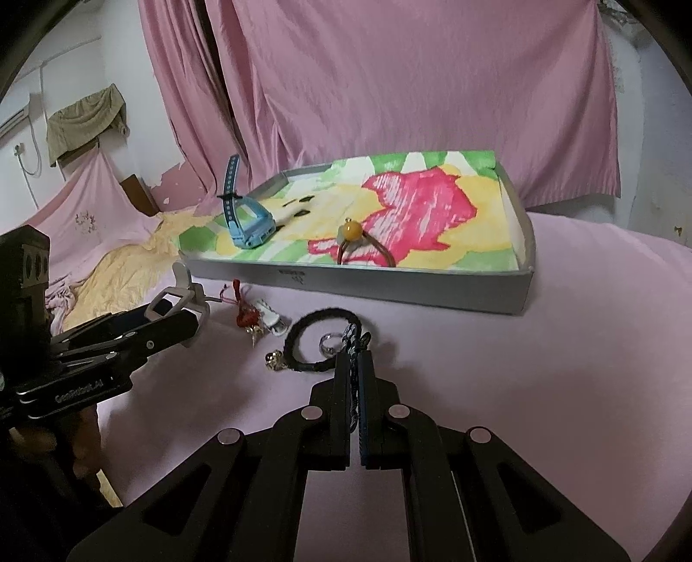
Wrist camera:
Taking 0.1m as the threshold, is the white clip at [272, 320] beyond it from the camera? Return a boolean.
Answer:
true
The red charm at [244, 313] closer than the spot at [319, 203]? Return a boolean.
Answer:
true
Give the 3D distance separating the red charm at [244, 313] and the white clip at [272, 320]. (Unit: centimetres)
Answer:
It comes to 3.6cm.
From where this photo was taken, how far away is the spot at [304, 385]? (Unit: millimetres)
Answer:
About 153mm.
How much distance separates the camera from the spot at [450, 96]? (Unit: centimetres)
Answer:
I'd say 67.0cm.
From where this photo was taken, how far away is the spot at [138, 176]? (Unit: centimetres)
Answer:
Roughly 176.0cm.
